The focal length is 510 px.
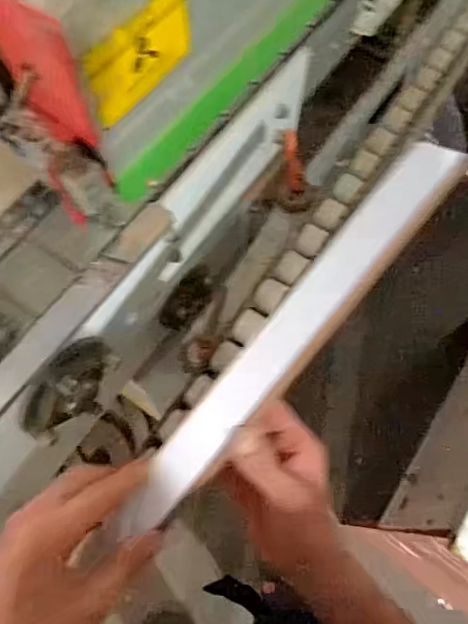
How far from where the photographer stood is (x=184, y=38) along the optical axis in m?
0.458

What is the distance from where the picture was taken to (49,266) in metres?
0.541

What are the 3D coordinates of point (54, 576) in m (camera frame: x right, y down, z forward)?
(-0.107, 0.157, 0.308)

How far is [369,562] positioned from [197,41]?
1.047 m

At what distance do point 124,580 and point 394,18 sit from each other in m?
1.118

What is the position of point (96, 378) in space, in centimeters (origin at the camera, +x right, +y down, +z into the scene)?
(-16.3, 7.9, 61.5)

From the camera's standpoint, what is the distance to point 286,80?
0.690 m

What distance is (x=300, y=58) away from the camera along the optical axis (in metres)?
0.689

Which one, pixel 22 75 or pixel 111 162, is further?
pixel 111 162

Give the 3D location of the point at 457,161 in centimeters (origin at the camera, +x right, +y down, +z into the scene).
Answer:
(15.8, -10.6, 36.1)

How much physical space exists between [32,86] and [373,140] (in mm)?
401

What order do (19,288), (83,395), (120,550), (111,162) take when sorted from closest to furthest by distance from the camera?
1. (120,550)
2. (111,162)
3. (19,288)
4. (83,395)

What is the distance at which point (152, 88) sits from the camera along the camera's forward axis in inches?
18.27

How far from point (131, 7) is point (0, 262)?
28.8 centimetres

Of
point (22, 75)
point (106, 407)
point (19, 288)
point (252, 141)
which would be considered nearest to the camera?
point (22, 75)

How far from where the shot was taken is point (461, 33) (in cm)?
70.0

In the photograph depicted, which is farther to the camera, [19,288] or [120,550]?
[19,288]

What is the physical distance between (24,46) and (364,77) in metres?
0.853

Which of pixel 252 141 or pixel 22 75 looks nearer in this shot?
pixel 22 75

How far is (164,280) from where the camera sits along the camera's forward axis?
2.349ft

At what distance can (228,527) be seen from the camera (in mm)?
597

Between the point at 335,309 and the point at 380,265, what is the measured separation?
0.150 ft

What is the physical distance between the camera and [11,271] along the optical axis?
21.08 inches
